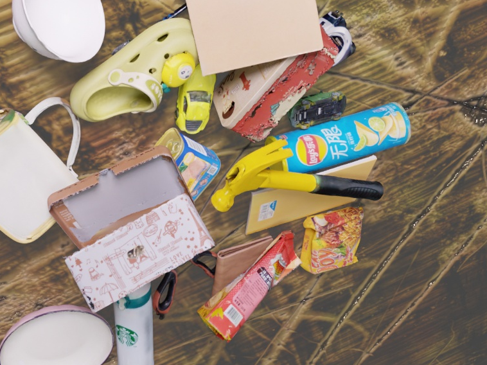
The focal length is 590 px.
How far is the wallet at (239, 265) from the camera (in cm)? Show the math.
Edges: (212, 287), (273, 239)
Real size ≈ 13.3 cm
Size in the image = √((273 - 212)² + (287 - 239)²) = 78 px
Distance from the camera = focal length × real size / size in the image = 590 × 13.3 / 78 = 100.6 cm
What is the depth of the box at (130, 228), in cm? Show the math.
Edges: (65, 262), (192, 201)
Real size ≈ 18.9 cm
Size in the image = √((192 - 65)² + (262 - 201)²) = 141 px
Distance from the camera = focal length × real size / size in the image = 590 × 18.9 / 141 = 79.1 cm
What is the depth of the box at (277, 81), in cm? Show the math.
Edges: (320, 26), (225, 127)
Real size ≈ 18.4 cm
Size in the image = √((320 - 225)² + (127 - 26)²) = 139 px
Distance from the camera = focal length × real size / size in the image = 590 × 18.4 / 139 = 78.1 cm
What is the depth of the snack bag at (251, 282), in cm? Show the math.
Edges: (202, 319), (293, 235)
Real size ≈ 21.2 cm
Size in the image = √((293 - 202)² + (319 - 235)²) = 124 px
Distance from the camera = focal length × real size / size in the image = 590 × 21.2 / 124 = 100.9 cm
